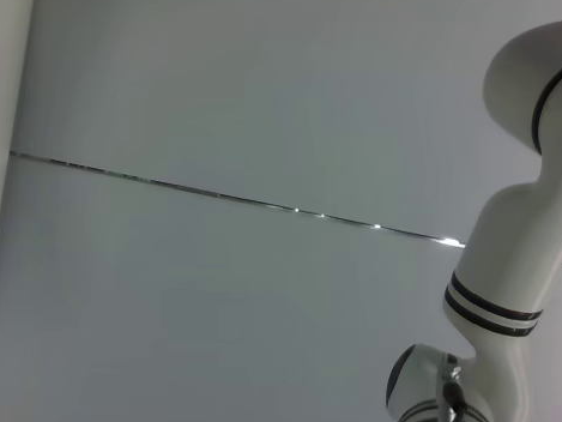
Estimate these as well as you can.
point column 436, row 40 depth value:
75.6 cm
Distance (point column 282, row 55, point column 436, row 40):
16.1 cm
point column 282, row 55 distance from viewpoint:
72.9 cm
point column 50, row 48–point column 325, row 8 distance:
26.8 cm
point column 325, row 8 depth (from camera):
72.5 cm
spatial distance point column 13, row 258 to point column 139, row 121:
19.1 cm
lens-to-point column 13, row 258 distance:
73.3 cm
